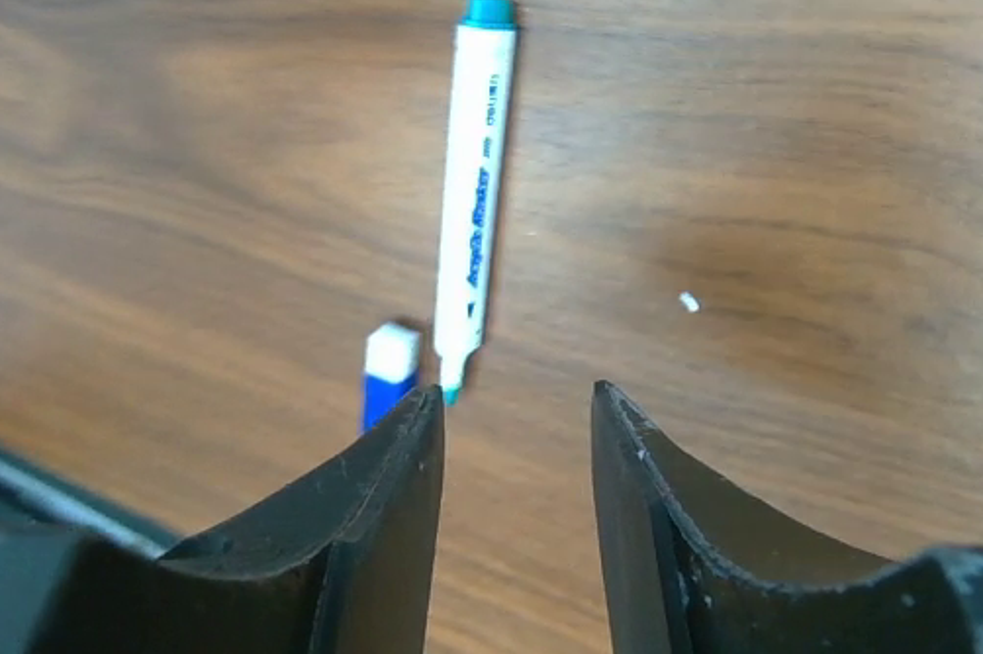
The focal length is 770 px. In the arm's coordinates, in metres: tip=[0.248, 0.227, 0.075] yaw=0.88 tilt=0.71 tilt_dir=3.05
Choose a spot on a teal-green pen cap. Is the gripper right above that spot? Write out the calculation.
Teal-green pen cap: at (490, 12)
Where the gripper would land: (615, 317)
Offset right in the picture ≈ -0.029 m
Offset up in the picture ≈ 0.075 m
Picture right, in the arm's axes = (cos(yaw), sin(yaw)) = (cos(0.88), sin(0.88)) = (0.637, 0.771)
Picture up, in the arm's axes = (-sin(yaw), cos(yaw)) = (-0.771, 0.637)
Move = offset right * picture right + offset up * picture up = -0.029 * (0.637, 0.771) + 0.075 * (-0.771, 0.637) = (-0.076, 0.025) m
Target = tip + move = (0.248, 0.227) + (-0.076, 0.025) = (0.172, 0.252) m
Length of the move = sqrt((-0.076)^2 + 0.025^2) = 0.080 m
Lined up (within 0.02 m)? 0.080 >= 0.02, so no
